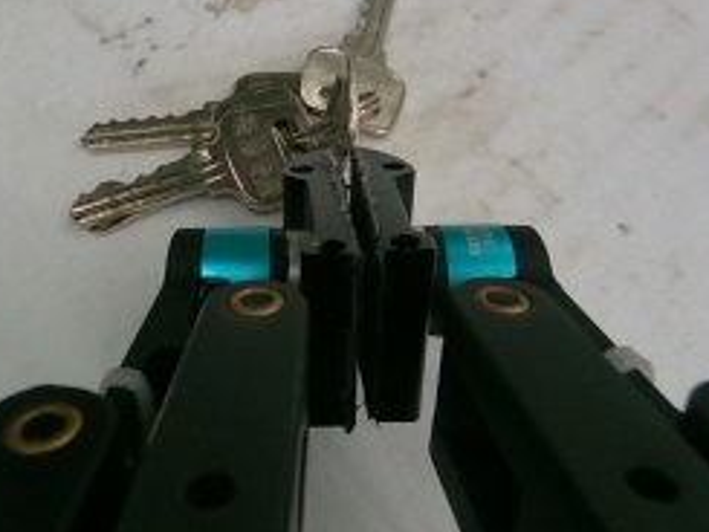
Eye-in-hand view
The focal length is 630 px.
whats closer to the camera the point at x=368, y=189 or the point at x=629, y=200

The point at x=368, y=189.

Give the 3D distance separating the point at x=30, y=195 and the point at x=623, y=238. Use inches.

4.9 inches.

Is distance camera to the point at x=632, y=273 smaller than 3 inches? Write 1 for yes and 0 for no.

0

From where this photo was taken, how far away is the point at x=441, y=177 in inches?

5.5 inches.

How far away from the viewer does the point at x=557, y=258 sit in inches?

5.3 inches.

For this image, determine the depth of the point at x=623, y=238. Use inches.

5.5 inches.

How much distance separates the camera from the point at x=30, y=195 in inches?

4.8 inches.

